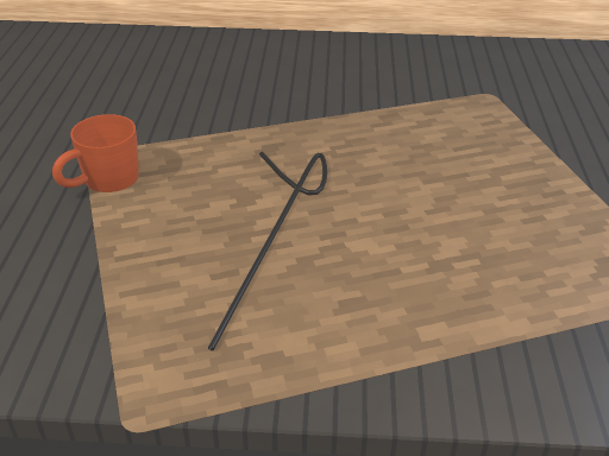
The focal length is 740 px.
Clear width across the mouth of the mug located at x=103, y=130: 2.7 in
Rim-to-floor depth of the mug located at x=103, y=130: 2.4 in
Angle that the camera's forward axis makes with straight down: 51°
